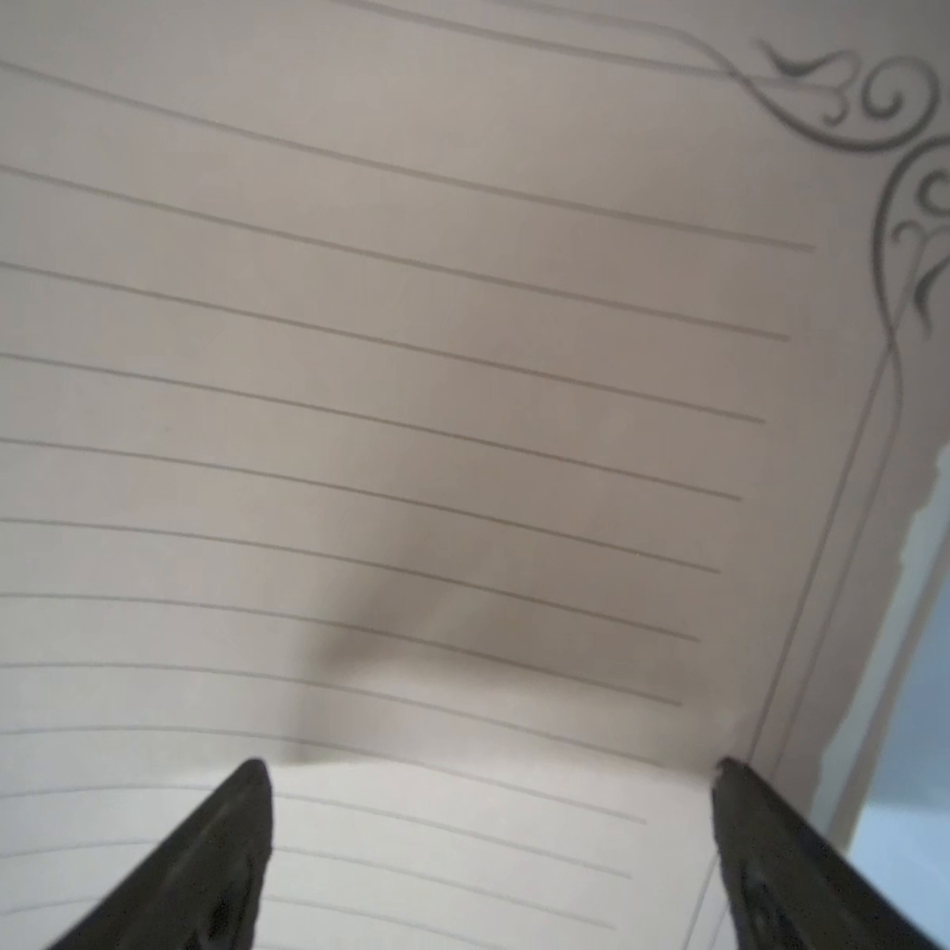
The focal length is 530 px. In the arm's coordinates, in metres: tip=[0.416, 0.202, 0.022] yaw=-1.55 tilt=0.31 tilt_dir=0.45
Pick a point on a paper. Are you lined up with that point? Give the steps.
Paper: at (366, 378)
Going straight down, the gripper lands at: (496, 765)
Error right in the picture ≈ -0.023 m
Error up in the picture ≈ 0.065 m
Picture right, in the arm's axes = (cos(yaw), sin(yaw)) = (cos(-1.55), sin(-1.55)) = (0.021, -1.000)
Picture up, in the arm's axes = (-sin(yaw), cos(yaw)) = (1.000, 0.021)
Move = error right · picture right + error up · picture up = -0.023 · (0.021, -1.000) + 0.065 · (1.000, 0.021) = (0.065, 0.024) m
Target = tip + move = (0.416, 0.202) + (0.065, 0.024) = (0.481, 0.226) m
Distance to move = √(0.065² + 0.024²) = 0.069 m
Lined up (within 0.02 m)? 0.069 ≥ 0.02, so no
